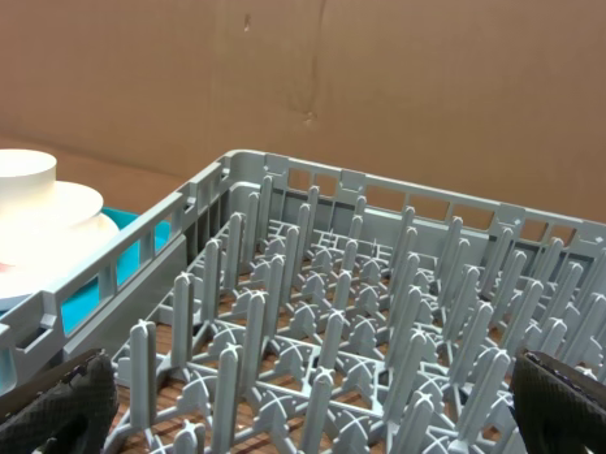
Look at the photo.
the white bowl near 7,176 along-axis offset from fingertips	10.7 inches
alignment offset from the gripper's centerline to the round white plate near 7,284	left by 9.9 inches, then down by 4.7 inches
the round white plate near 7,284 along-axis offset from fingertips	8.4 inches
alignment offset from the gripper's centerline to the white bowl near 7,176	left by 10.5 inches, then down by 1.8 inches
